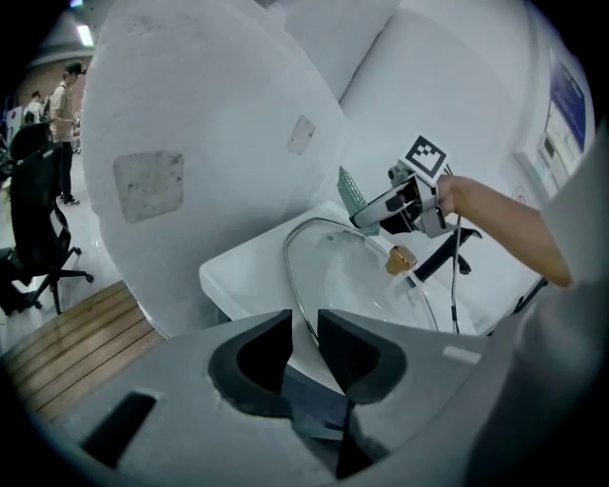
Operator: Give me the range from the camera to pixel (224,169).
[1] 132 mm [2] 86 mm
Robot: 1
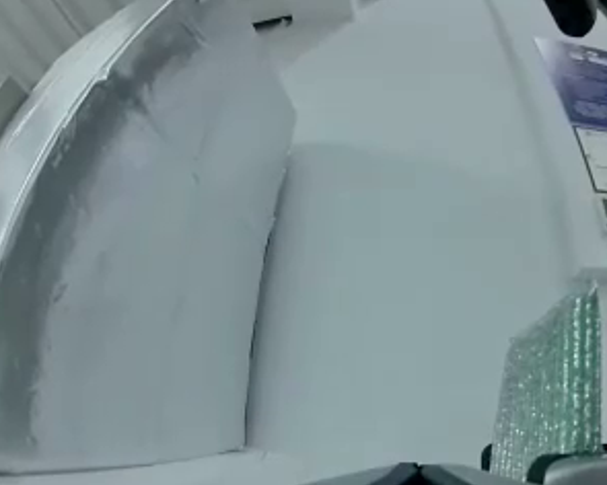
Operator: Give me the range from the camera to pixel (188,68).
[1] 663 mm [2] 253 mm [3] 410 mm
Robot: 3
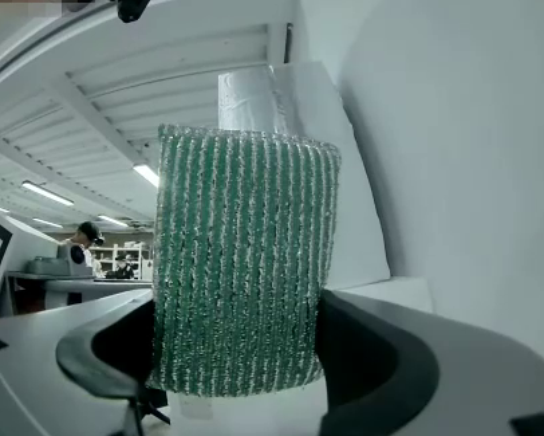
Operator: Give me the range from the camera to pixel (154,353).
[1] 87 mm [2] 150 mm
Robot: 1
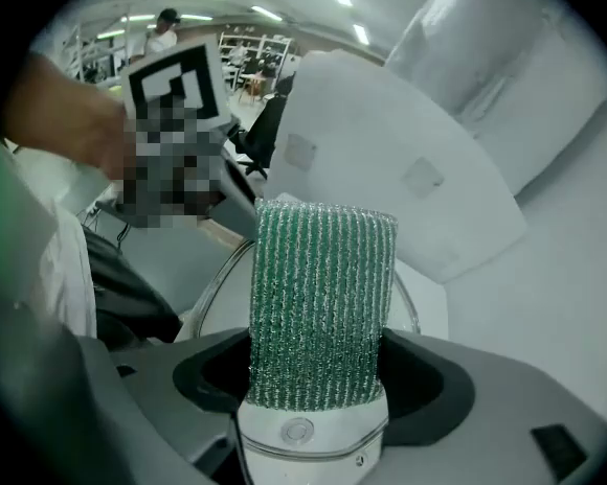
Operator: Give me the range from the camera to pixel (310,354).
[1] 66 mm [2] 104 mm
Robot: 1
